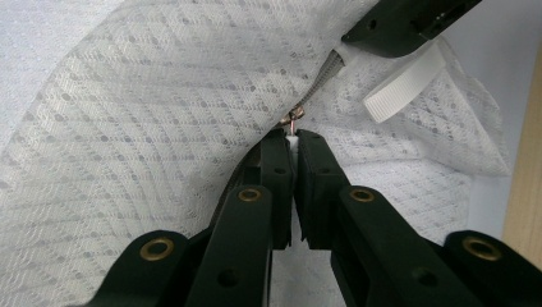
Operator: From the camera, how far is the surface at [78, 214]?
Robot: 4.3in
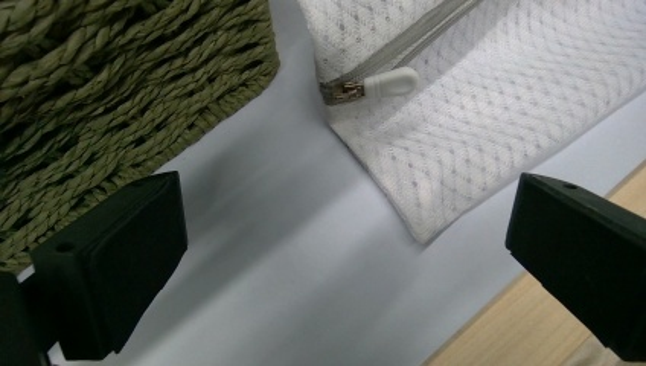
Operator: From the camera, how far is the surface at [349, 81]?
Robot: 4.9in
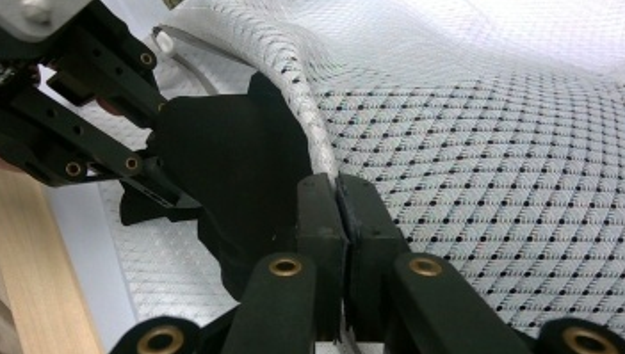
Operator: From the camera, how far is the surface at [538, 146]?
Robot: 6.8in
